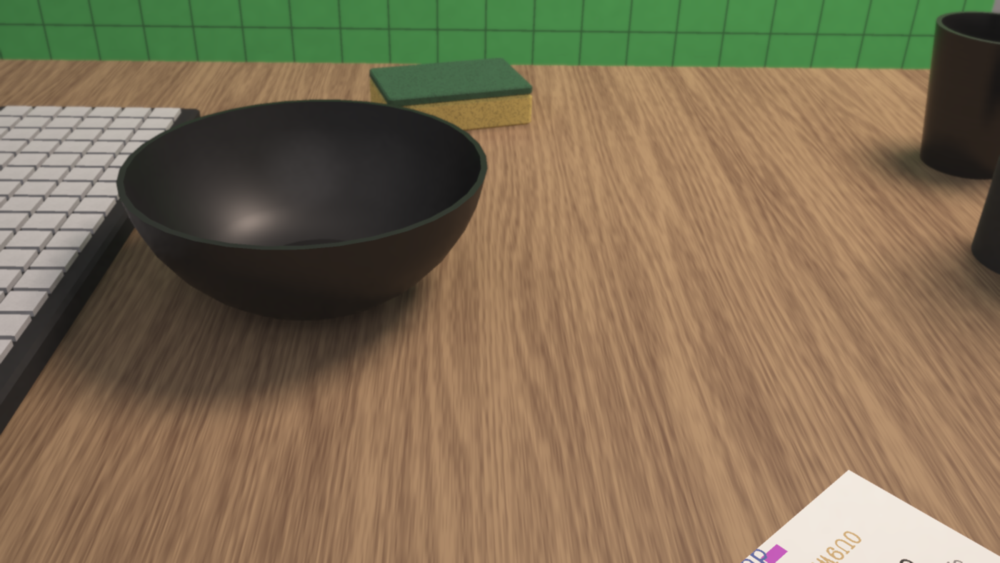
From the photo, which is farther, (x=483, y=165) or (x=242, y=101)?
(x=242, y=101)

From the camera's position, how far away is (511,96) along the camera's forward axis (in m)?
0.638

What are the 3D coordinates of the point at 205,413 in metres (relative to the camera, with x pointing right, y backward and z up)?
(-0.118, -0.379, -0.053)

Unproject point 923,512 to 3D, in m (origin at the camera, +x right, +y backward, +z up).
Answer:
(0.152, -0.341, -0.083)

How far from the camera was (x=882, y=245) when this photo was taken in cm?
51.5

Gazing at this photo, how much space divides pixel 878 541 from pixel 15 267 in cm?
38.6

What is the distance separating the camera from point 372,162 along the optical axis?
20.12 inches

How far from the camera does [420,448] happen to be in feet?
1.195

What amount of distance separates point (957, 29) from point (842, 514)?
394mm

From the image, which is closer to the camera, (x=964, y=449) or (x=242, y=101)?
(x=964, y=449)

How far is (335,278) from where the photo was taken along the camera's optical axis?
15.10 inches

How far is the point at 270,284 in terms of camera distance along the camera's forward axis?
382mm

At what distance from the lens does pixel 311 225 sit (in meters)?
0.505

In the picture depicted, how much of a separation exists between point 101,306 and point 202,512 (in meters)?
0.156

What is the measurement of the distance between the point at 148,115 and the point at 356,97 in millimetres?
147

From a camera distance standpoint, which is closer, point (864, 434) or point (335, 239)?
point (864, 434)

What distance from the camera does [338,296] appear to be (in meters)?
0.395
